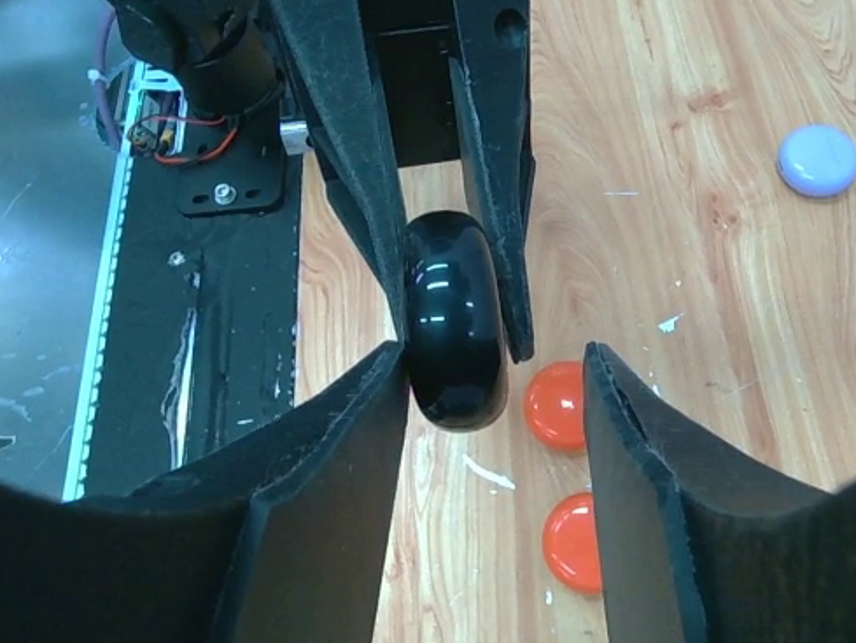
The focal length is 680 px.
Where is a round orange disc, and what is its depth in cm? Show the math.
Pixel: (571, 551)
Edge pixels: (565, 500), (575, 589)
Size in pixels = √((575 − 565)² + (589 − 500)²) = 90 px
True size ≈ 4.3 cm
Depth = focal length × true size ÷ size in pixels = 680 × 4.3 ÷ 90 = 32.5 cm
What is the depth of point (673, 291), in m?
0.419
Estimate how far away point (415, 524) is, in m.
0.370
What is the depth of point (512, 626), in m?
0.349
